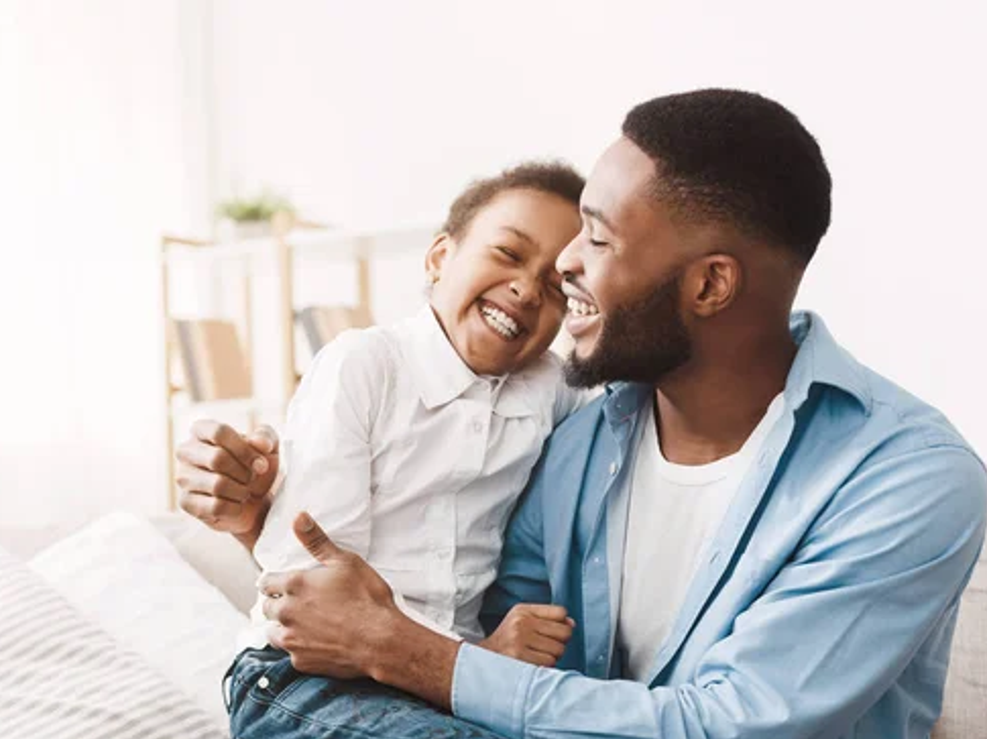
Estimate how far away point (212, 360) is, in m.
3.62
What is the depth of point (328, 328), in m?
3.38
